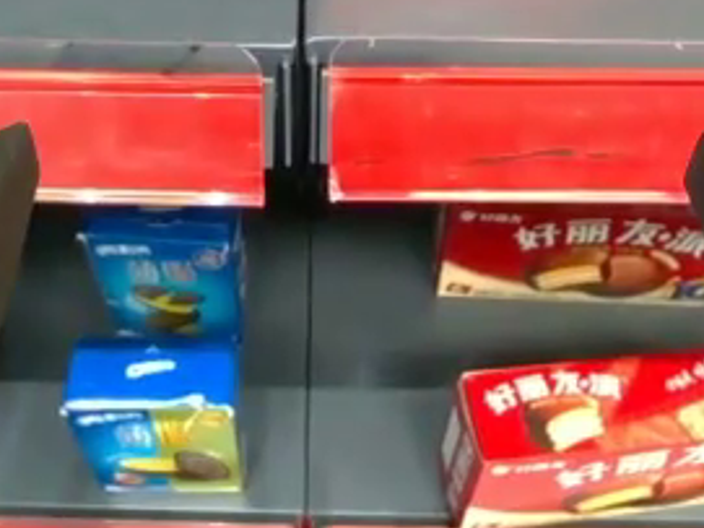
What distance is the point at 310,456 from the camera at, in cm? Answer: Approx. 60.6 cm.
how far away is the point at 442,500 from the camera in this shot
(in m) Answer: Approx. 0.591 m.
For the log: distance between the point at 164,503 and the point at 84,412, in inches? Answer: Approx. 4.5 in.
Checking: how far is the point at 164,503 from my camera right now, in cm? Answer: Approx. 57.9 cm.
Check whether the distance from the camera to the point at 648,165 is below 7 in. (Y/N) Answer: N.
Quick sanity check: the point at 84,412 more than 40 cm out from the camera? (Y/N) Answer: Y.
